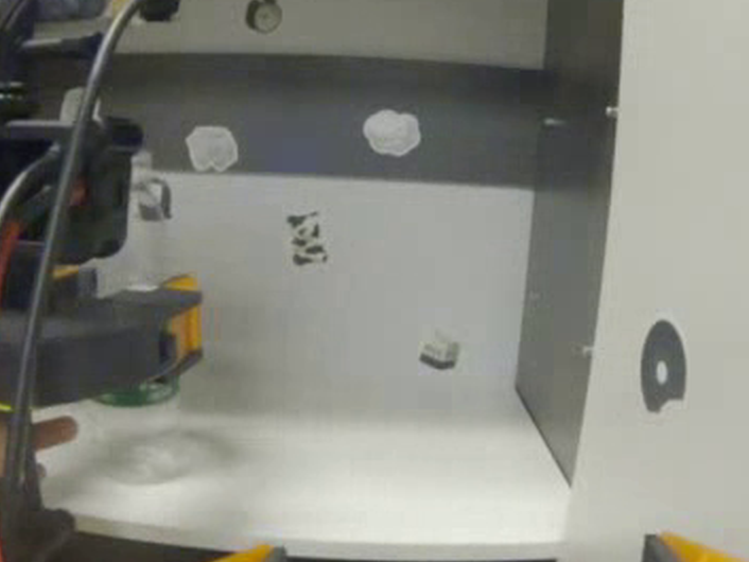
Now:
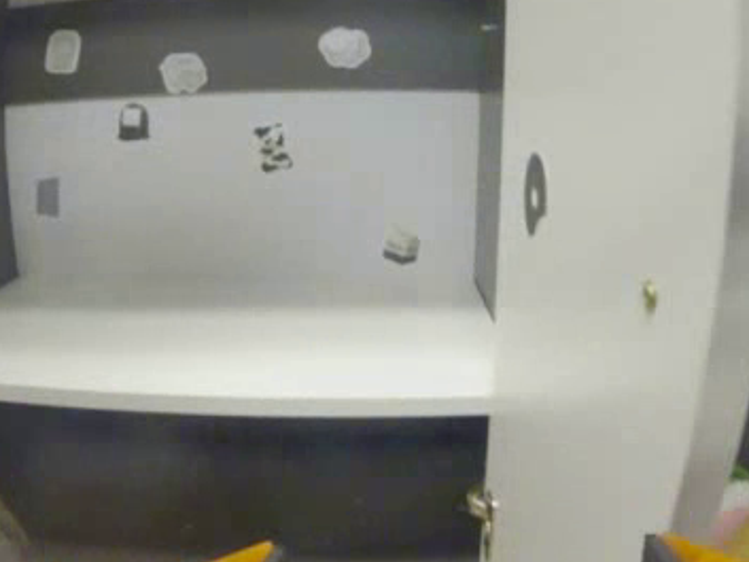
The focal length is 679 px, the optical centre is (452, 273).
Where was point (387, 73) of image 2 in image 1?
[436, 163]
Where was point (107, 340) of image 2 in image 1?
[120, 456]
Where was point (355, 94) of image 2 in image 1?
[400, 184]
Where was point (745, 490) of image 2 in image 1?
out of view
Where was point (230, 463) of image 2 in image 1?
out of view
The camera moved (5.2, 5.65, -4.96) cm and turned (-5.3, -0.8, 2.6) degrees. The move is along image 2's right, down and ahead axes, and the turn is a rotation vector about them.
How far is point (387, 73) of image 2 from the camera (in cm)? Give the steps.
Same point in image 1: (436, 163)
Lens distortion: too large to triangulate
Depth by eye ≈ 63.7 cm
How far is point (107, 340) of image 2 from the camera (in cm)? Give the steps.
Same point in image 1: (120, 456)
Lens distortion: too large to triangulate
Depth by eye ≈ 48.6 cm
